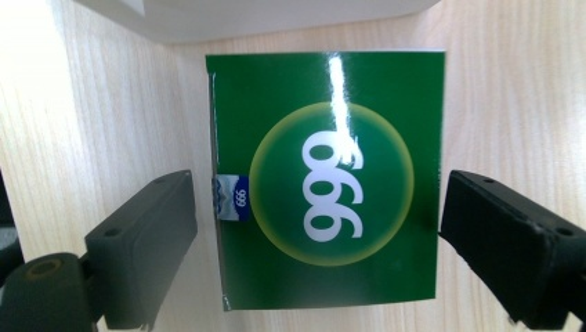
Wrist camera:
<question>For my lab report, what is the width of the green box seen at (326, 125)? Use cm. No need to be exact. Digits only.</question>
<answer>7</answer>
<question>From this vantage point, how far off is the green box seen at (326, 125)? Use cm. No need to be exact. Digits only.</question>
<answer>10</answer>
